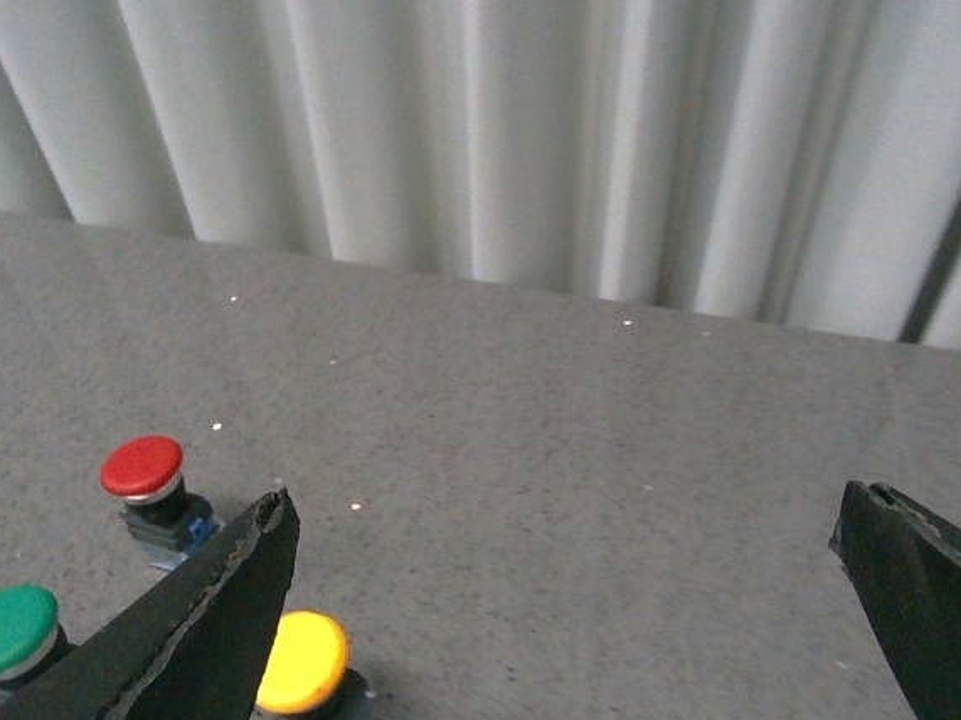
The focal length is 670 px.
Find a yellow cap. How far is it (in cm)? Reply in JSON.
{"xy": [310, 653], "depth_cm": 24.7}
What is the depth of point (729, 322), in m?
0.543
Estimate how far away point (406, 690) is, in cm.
31.1
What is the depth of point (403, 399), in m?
0.474
